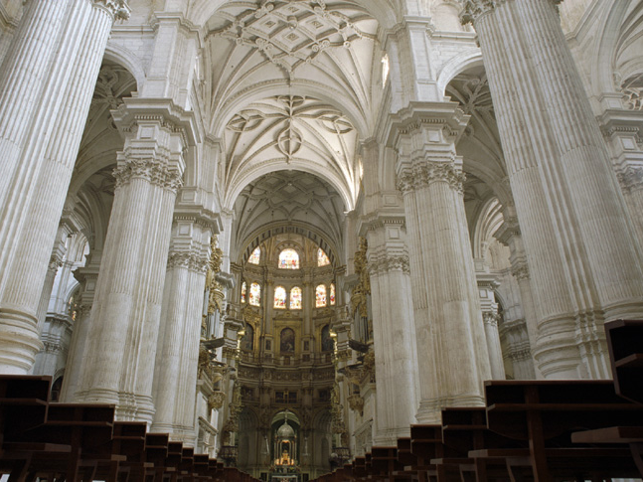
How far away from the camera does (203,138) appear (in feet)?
63.1

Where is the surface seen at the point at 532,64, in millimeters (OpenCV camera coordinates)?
(3195, -2685, 7699)

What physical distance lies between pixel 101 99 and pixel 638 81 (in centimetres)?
1812

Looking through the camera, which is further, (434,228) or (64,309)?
(64,309)

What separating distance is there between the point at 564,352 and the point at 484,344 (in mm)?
4711

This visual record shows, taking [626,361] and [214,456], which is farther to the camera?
[214,456]

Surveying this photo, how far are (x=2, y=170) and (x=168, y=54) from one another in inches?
342

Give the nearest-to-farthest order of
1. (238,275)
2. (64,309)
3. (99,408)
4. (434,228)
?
1. (99,408)
2. (434,228)
3. (64,309)
4. (238,275)

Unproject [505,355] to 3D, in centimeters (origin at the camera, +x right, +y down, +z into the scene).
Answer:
(945, 588, 2608)

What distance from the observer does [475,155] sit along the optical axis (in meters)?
19.9

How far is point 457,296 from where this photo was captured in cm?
1081

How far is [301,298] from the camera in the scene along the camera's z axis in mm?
38447

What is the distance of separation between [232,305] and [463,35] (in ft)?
78.1

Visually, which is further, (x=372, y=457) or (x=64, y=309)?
(x=64, y=309)

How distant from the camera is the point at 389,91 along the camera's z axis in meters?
16.1

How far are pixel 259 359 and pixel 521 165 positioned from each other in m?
30.8

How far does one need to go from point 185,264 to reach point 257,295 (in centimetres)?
2198

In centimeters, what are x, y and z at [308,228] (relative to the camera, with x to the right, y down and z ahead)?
(-96, -95, 3711)

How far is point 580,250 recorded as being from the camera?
21.5 feet

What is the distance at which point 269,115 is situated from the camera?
82.4 ft

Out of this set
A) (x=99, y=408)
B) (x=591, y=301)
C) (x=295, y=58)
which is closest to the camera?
(x=99, y=408)

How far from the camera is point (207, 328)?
20322mm

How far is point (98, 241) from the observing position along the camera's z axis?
69.4ft
